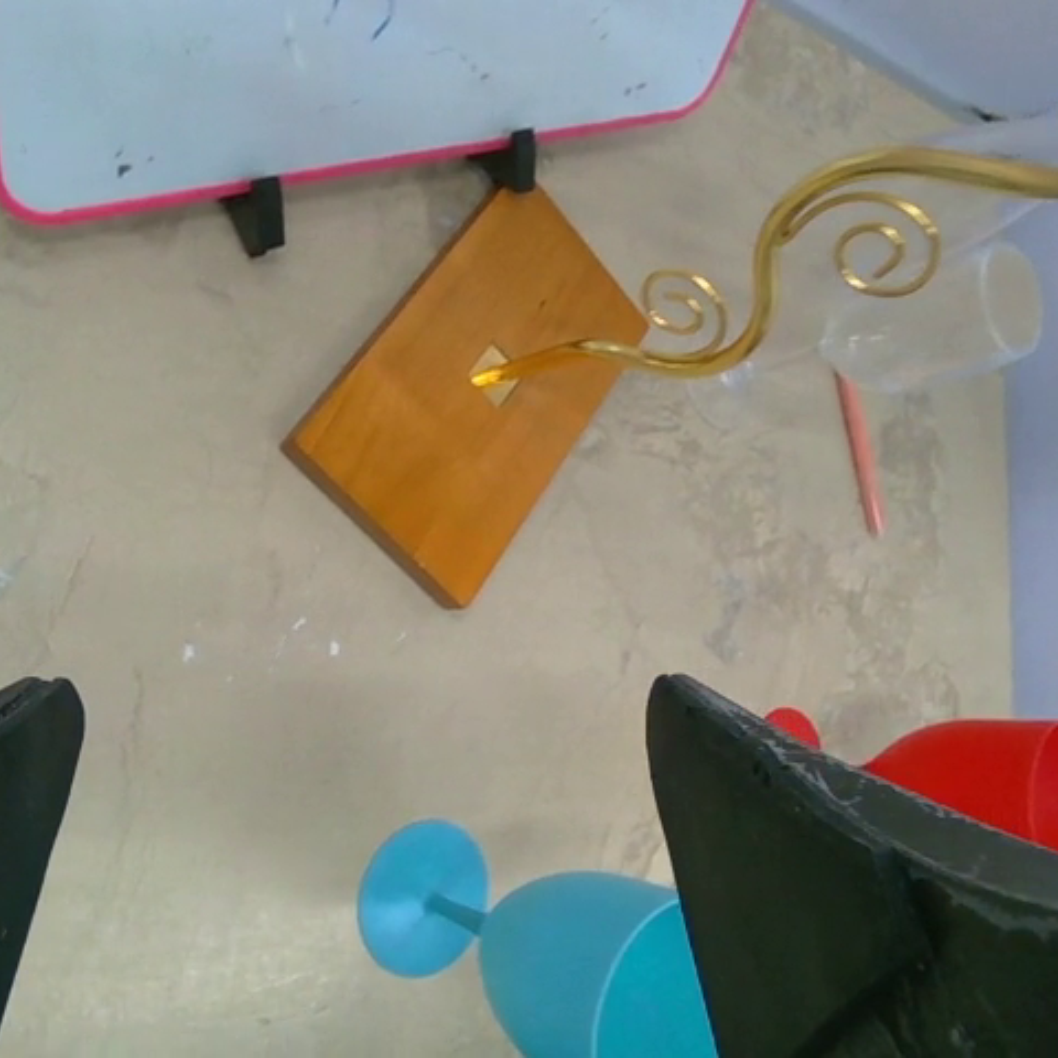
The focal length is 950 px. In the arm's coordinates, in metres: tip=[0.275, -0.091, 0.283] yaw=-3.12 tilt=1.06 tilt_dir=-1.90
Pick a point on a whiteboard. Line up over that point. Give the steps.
Whiteboard: at (150, 100)
Spot straight below the gripper: (31, 678)
Gap right in the image: about 0.020 m
Gap up in the image: about 0.220 m
Image right, in the arm's axes = (cos(yaw), sin(yaw)) = (cos(-3.12), sin(-3.12)) = (-1.000, -0.022)
Image up, in the arm's axes = (-sin(yaw), cos(yaw)) = (0.022, -1.000)
Move = gap right * image right + gap up * image up = 0.020 * (-1.000, -0.022) + 0.220 * (0.022, -1.000) = (-0.015, -0.220) m
New position = tip + move = (0.275, -0.091) + (-0.015, -0.220) = (0.260, -0.311) m
Length of the move = sqrt((-0.015)^2 + (-0.220)^2) = 0.221 m
Lined up to begin with (within 0.02 m)? 0.221 >= 0.02, so no
